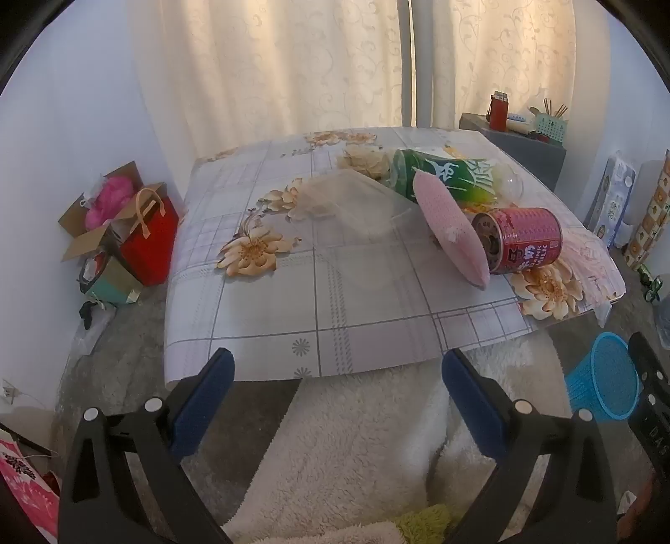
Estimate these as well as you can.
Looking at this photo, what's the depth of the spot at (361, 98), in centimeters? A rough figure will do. ~92 cm.
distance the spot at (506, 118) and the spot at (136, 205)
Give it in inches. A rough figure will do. ~62 in.
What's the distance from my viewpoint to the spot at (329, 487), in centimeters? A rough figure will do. ~14 cm.
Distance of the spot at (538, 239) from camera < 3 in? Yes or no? No.
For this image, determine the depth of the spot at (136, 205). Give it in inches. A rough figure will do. ~29 in.
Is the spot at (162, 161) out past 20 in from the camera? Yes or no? Yes.
